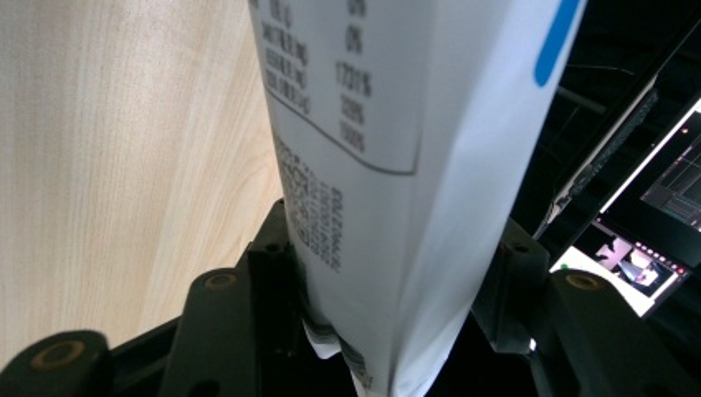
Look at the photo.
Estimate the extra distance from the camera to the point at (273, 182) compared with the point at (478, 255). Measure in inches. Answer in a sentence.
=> Along the depth axis, the point at (273, 182) lies beyond the point at (478, 255) by 8.7 inches.
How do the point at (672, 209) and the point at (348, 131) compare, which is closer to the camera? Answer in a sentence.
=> Of the two, the point at (672, 209) and the point at (348, 131), the one nearest the camera is the point at (348, 131).
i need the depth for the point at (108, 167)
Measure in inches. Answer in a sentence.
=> The distance from the camera to the point at (108, 167) is 7.4 inches.
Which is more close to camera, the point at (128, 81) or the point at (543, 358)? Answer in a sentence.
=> In the depth comparison of the point at (128, 81) and the point at (543, 358), the closer one is the point at (543, 358).
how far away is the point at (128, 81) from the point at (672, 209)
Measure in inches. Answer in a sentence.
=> The point at (672, 209) and the point at (128, 81) are 64.1 inches apart.
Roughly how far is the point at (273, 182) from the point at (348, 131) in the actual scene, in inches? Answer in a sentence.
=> distance from the point at (273, 182) to the point at (348, 131) is roughly 9.8 inches
